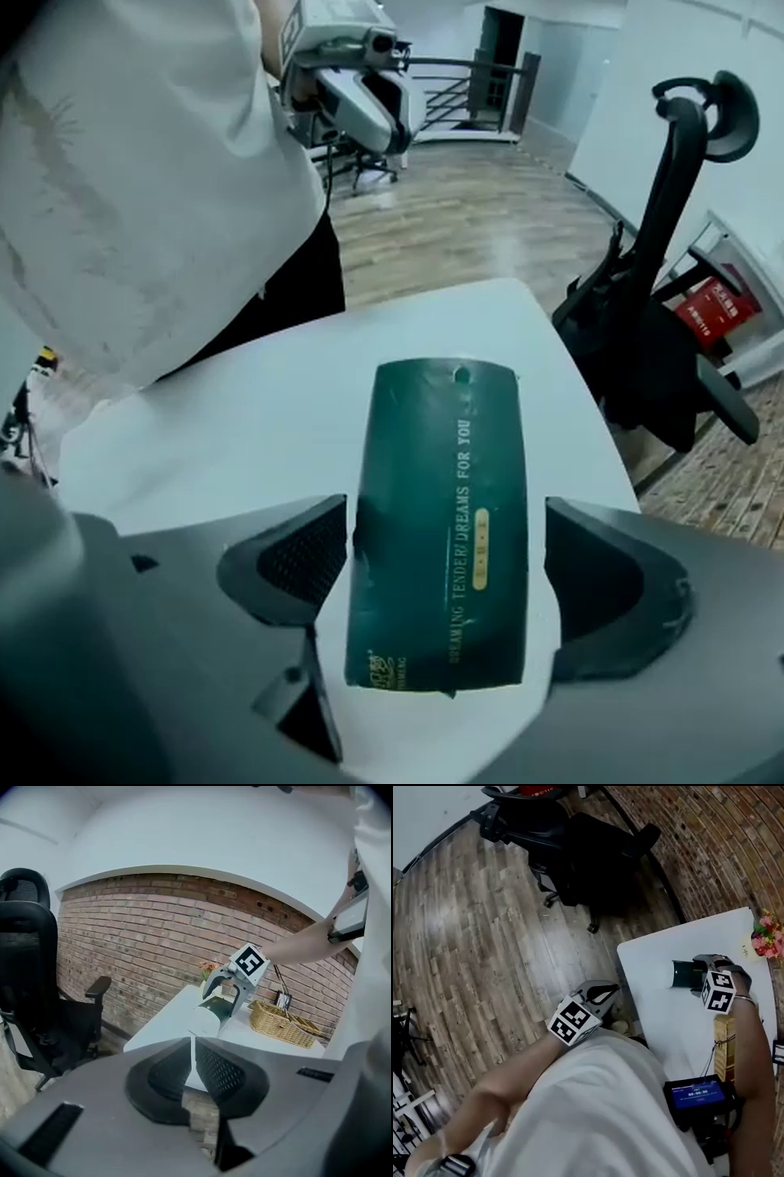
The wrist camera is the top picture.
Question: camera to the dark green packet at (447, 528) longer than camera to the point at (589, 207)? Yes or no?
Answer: No

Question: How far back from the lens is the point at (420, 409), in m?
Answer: Approximately 0.079 metres

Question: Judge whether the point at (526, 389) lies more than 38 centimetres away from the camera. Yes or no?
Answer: No

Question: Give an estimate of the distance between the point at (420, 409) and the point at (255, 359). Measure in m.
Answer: Approximately 0.222 metres

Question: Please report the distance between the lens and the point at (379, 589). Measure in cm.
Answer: Approximately 6.6 centimetres

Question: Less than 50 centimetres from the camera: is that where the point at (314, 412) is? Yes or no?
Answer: Yes

